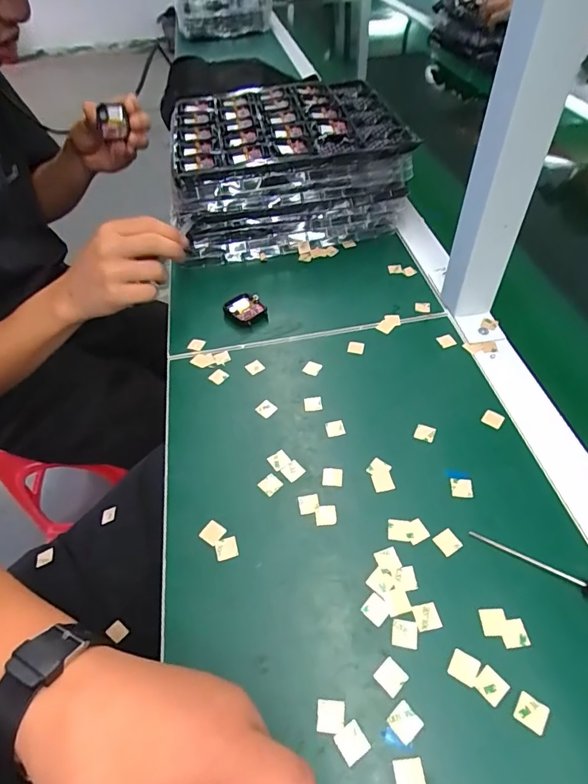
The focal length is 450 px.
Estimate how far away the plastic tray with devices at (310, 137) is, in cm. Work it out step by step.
Opposite edges: (171, 169), (417, 135)
Real size ≈ 32.0 cm
Size in pixels = √((417 − 171)² + (169 − 135)²) = 248 px
Depth = focal length × real size ÷ size in pixels = 450 × 32.0 ÷ 248 = 58.1 cm
